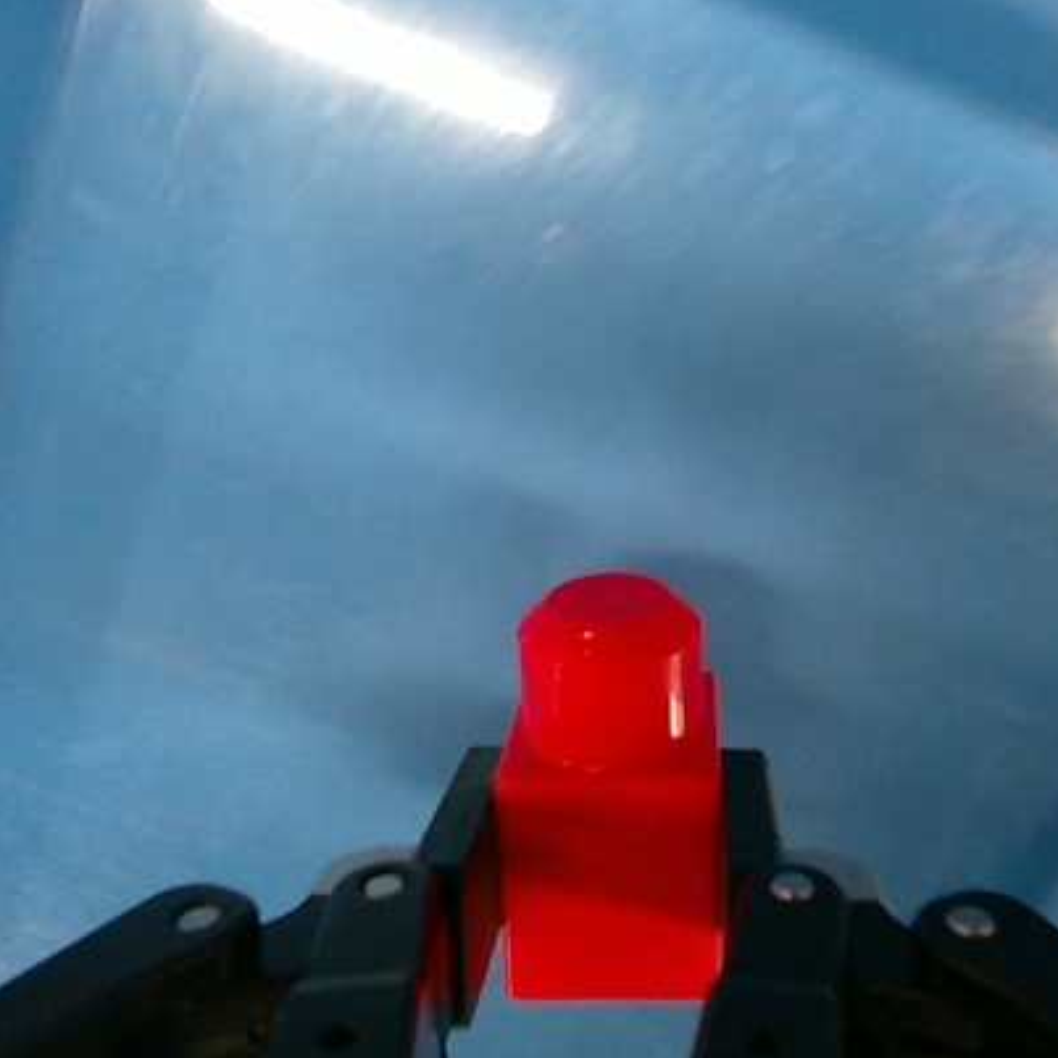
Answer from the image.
1. the red block how wide
1: 256 mm
2: 125 mm
3: 61 mm
4: 30 mm
4
2. How far back from the lens is the shallow blue plastic tray?
1: 160 mm
2: 293 mm
1
3. How far does the camera sit from the red block?
1: 238 mm
2: 135 mm
2
4. Estimate the physical length of the red block from the picture.
1: 128 mm
2: 279 mm
3: 58 mm
3
